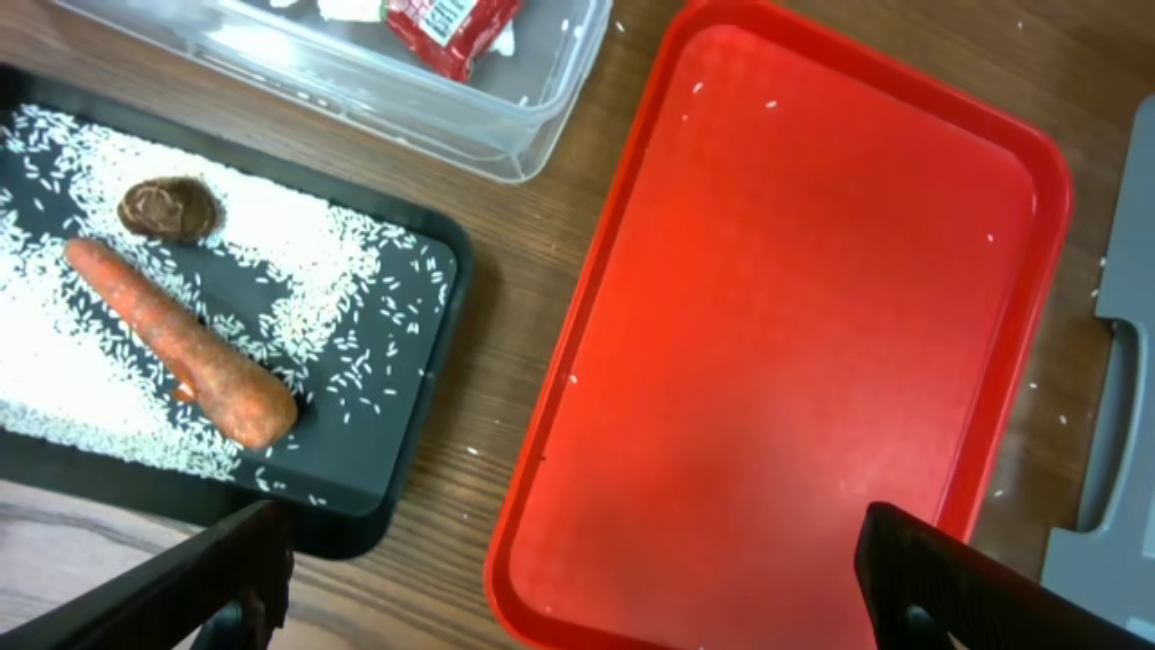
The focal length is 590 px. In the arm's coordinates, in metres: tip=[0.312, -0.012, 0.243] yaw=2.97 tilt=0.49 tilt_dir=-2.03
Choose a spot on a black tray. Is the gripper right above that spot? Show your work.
Black tray: pixel (334, 533)
Spot straight below the gripper: (511, 387)
Offset right in the image ~ -0.098 m
Offset up in the image ~ -0.081 m
Image right, in the arm's axes = (cos(yaw), sin(yaw)) = (cos(2.97), sin(2.97)) = (-0.985, 0.171)
Image up, in the arm's axes = (-sin(yaw), cos(yaw)) = (-0.171, -0.985)
Move = offset right * image right + offset up * image up = -0.098 * (-0.985, 0.171) + (-0.081) * (-0.171, -0.985) = (0.110, 0.063) m
Target = tip + move = (0.312, -0.012) + (0.110, 0.063) = (0.422, 0.051) m
Length of the move = sqrt(0.110**2 + 0.063**2) = 0.127 m
Lined up (within 0.02 m)? 0.127 >= 0.02, so no
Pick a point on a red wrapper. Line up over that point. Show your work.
Red wrapper: pixel (446, 27)
Spot straight below the gripper: (511, 387)
Offset right in the image ~ -0.039 m
Offset up in the image ~ 0.193 m
Image right, in the arm's axes = (cos(yaw), sin(yaw)) = (cos(2.97), sin(2.97)) = (-0.985, 0.171)
Image up, in the arm's axes = (-sin(yaw), cos(yaw)) = (-0.171, -0.985)
Move = offset right * image right + offset up * image up = -0.039 * (-0.985, 0.171) + 0.193 * (-0.171, -0.985) = (0.005, -0.197) m
Target = tip + move = (0.312, -0.012) + (0.005, -0.197) = (0.317, -0.209) m
Length of the move = sqrt(0.005**2 + (-0.197)**2) = 0.197 m
Lined up to begin with (within 0.02 m)? 0.197 >= 0.02, so no
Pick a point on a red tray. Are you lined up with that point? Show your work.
Red tray: pixel (787, 367)
Spot straight below the gripper: (511, 387)
Offset right in the image ~ 0.174 m
Offset up in the image ~ 0.013 m
Image right, in the arm's axes = (cos(yaw), sin(yaw)) = (cos(2.97), sin(2.97)) = (-0.985, 0.171)
Image up, in the arm's axes = (-sin(yaw), cos(yaw)) = (-0.171, -0.985)
Move = offset right * image right + offset up * image up = 0.174 * (-0.985, 0.171) + 0.013 * (-0.171, -0.985) = (-0.174, 0.017) m
Target = tip + move = (0.312, -0.012) + (-0.174, 0.017) = (0.138, 0.005) m
Length of the move = sqrt((-0.174)**2 + 0.017**2) = 0.175 m
Lined up (within 0.02 m)? 0.175 >= 0.02, so no
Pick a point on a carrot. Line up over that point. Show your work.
Carrot: pixel (242, 396)
Spot straight below the gripper: (511, 387)
Offset right in the image ~ -0.135 m
Offset up in the image ~ -0.001 m
Image right, in the arm's axes = (cos(yaw), sin(yaw)) = (cos(2.97), sin(2.97)) = (-0.985, 0.171)
Image up, in the arm's axes = (-sin(yaw), cos(yaw)) = (-0.171, -0.985)
Move = offset right * image right + offset up * image up = -0.135 * (-0.985, 0.171) + (-0.001) * (-0.171, -0.985) = (0.133, -0.022) m
Target = tip + move = (0.312, -0.012) + (0.133, -0.022) = (0.445, -0.034) m
Length of the move = sqrt(0.133**2 + (-0.022)**2) = 0.135 m
Lined up to begin with (within 0.02 m)? 0.135 >= 0.02, so no
